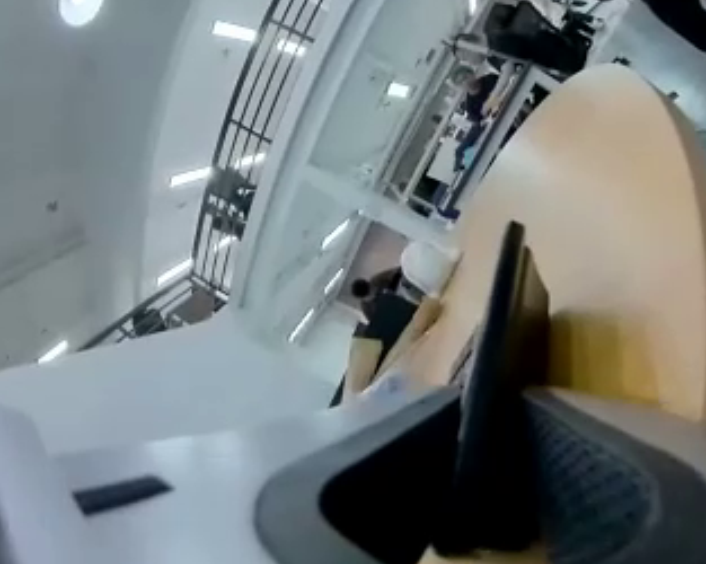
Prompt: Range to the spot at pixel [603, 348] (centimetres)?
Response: 9.4

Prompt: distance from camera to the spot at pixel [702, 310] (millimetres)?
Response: 57

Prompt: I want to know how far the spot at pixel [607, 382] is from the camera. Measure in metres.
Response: 0.085

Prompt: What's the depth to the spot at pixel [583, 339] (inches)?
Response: 4.2

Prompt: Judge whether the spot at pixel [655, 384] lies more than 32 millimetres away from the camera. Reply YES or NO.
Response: YES.

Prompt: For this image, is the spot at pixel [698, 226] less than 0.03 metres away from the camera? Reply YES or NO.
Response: NO.

